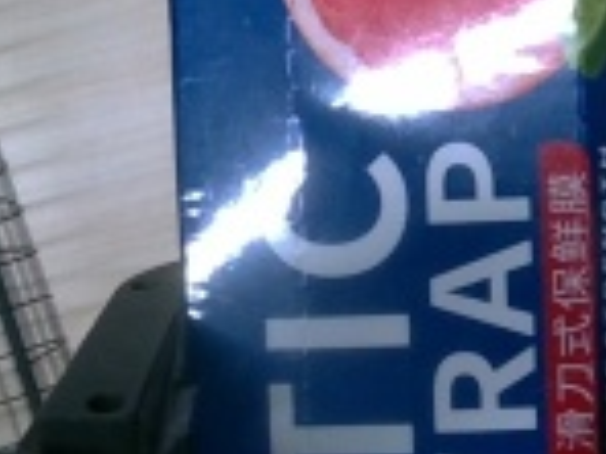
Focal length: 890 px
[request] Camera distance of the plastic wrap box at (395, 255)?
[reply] I'd estimate 0.083 m.
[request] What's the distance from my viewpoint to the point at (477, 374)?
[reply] About 0.082 m from the camera.
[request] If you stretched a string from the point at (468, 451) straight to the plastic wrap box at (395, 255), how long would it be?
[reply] Roughly 0.020 m in a straight line.
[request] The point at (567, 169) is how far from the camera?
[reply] About 0.082 m.
